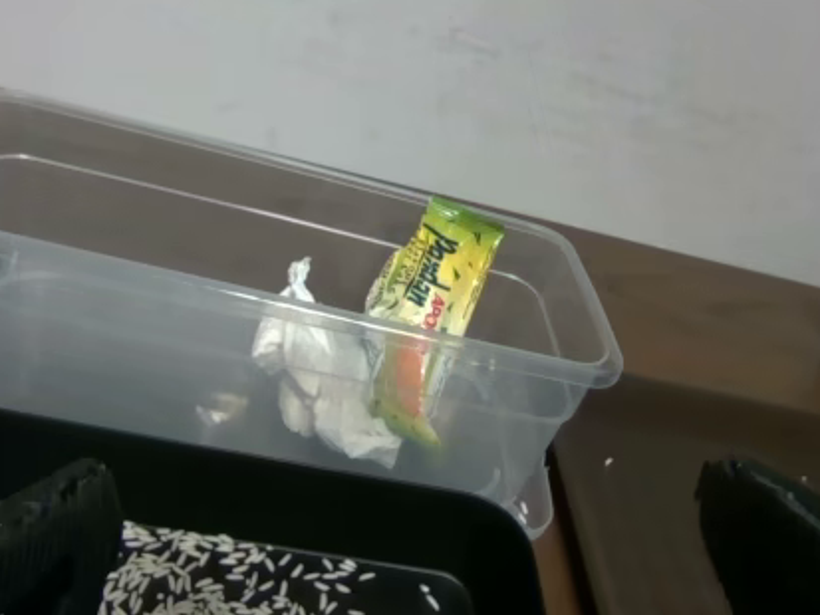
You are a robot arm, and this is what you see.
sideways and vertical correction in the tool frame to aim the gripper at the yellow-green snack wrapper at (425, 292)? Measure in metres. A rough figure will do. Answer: It's 0.01 metres to the right and 0.09 metres down in the gripper's frame.
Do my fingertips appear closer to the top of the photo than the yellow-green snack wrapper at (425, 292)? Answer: Nope.
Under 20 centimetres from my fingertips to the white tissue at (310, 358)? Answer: yep
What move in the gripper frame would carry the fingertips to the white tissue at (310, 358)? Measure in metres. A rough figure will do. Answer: Using the gripper's own axes, the move from the fingertips to the white tissue at (310, 358) is 0.04 metres to the left, 0.07 metres down and 0.14 metres forward.
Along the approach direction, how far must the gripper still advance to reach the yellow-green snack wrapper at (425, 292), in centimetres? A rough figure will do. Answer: 23 centimetres more.
